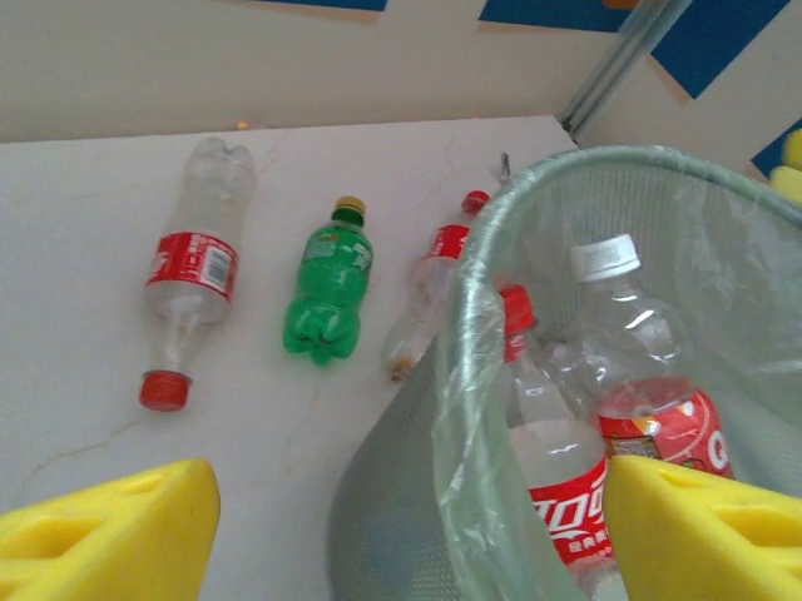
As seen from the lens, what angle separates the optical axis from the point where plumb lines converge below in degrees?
37°
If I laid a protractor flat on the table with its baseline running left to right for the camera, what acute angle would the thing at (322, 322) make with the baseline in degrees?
84°
